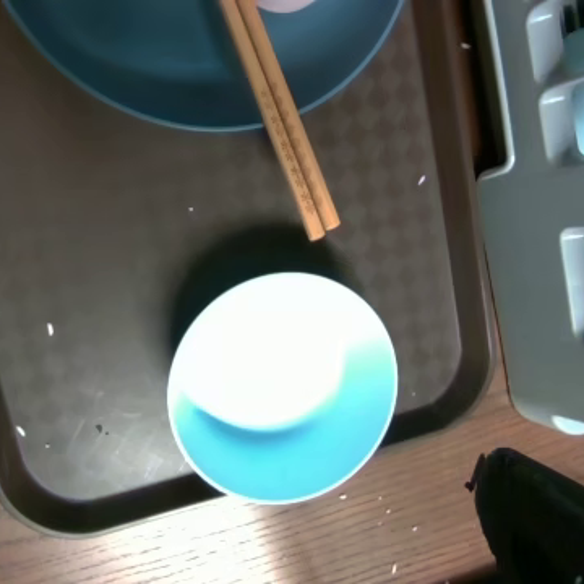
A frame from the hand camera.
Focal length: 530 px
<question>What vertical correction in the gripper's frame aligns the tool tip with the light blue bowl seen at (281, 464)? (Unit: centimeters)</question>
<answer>14.2 cm down</answer>
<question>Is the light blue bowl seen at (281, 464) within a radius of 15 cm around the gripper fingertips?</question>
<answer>no</answer>
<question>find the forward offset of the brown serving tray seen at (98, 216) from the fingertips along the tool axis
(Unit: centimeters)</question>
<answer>20.1 cm</answer>
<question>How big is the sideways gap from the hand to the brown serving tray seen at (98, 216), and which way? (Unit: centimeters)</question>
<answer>6.8 cm to the left</answer>
